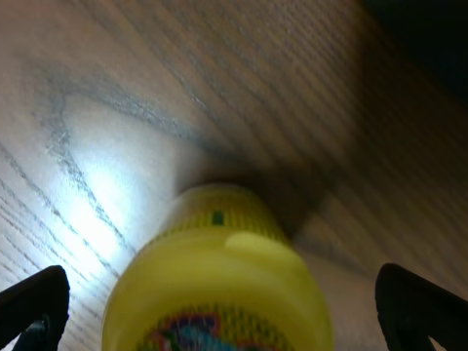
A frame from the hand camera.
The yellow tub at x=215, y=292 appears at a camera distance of 6 cm.
